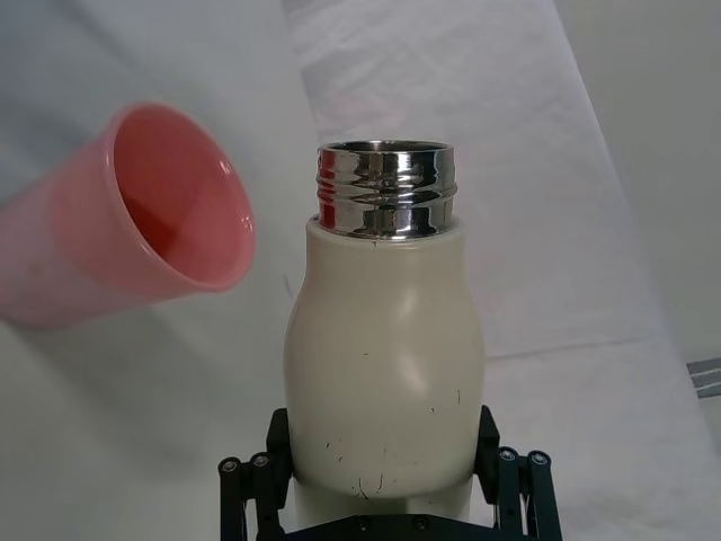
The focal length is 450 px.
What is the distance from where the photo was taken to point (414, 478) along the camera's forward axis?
0.141m

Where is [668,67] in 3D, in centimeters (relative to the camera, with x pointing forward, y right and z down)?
(69.8, 48.4, -33.5)

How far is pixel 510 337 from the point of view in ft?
1.688

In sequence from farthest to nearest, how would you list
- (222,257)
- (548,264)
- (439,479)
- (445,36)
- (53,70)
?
(445,36) → (548,264) → (53,70) → (222,257) → (439,479)

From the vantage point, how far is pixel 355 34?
1.954 feet

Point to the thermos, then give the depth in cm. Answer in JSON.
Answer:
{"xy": [383, 361], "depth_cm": 12.8}

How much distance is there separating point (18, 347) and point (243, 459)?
136 mm

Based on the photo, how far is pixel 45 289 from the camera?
14.8 cm

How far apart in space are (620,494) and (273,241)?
456 millimetres

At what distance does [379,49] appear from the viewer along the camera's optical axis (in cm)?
58.5

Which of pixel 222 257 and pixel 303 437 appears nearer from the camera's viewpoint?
pixel 303 437

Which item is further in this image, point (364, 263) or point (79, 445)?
point (79, 445)

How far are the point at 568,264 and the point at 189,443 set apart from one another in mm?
431

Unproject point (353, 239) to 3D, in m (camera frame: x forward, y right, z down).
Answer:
(0.124, -0.003, -0.011)

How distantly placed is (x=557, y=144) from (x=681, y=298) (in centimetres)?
36.0

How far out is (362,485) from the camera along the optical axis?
0.461 ft

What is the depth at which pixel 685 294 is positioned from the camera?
2.204 ft

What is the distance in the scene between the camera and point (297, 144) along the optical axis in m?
0.477
